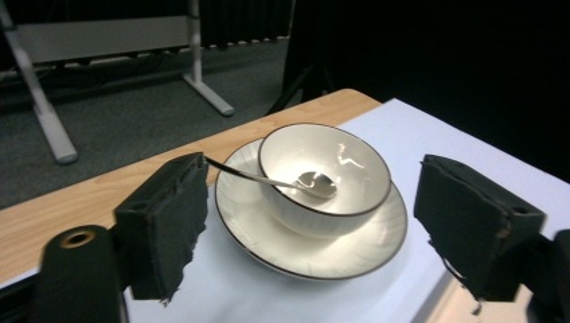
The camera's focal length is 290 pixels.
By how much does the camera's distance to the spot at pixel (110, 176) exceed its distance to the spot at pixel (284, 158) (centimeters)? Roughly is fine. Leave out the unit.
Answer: 5
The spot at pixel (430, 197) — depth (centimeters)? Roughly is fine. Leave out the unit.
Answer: 9
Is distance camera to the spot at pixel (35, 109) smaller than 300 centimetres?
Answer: Yes
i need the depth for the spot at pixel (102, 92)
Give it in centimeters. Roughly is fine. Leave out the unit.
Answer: 159
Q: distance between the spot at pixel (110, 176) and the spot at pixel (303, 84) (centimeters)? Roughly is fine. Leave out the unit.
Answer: 129
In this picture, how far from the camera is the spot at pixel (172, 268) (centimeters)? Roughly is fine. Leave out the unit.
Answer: 8
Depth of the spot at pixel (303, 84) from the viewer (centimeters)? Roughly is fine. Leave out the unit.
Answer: 150
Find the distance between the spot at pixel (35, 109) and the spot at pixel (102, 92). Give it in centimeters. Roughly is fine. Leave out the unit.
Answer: 37
